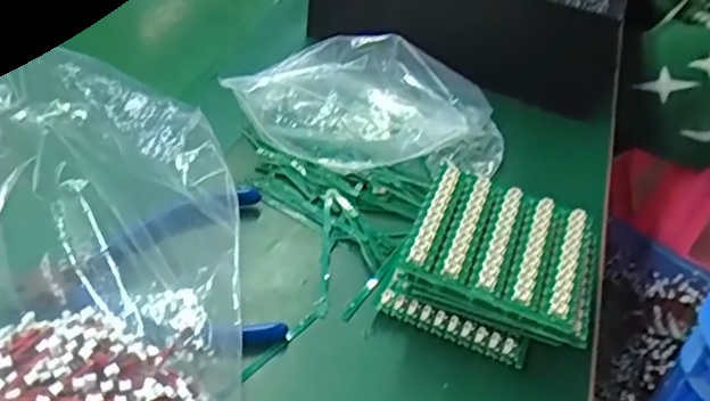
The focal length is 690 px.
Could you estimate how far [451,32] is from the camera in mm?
529

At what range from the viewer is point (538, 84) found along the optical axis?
52.0 cm

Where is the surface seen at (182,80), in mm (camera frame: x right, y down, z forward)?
(-126, -88, 502)

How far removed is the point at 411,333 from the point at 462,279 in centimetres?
4.5

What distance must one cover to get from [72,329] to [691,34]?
3.203 feet

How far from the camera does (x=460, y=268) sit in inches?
13.31

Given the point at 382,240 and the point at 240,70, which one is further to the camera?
the point at 240,70

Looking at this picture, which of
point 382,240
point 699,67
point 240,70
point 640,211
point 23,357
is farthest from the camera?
point 640,211

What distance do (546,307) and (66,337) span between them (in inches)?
8.55

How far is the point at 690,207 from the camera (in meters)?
1.23

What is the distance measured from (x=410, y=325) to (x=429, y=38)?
0.869 ft

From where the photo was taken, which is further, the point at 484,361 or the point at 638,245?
the point at 638,245

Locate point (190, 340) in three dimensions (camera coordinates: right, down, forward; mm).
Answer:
(-80, 67, 332)

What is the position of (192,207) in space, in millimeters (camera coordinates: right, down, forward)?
(-82, 4, 348)

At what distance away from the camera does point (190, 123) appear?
37.2 cm

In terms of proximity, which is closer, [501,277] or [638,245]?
[501,277]

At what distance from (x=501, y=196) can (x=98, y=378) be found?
0.742ft

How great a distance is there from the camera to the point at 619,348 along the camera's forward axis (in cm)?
77.0

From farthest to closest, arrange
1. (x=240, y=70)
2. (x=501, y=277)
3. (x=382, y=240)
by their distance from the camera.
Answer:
(x=240, y=70) → (x=382, y=240) → (x=501, y=277)

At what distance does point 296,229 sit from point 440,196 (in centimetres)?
9.2

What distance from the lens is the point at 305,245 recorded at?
1.318ft

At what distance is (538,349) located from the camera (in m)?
0.35

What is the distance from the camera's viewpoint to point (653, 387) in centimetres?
75.8
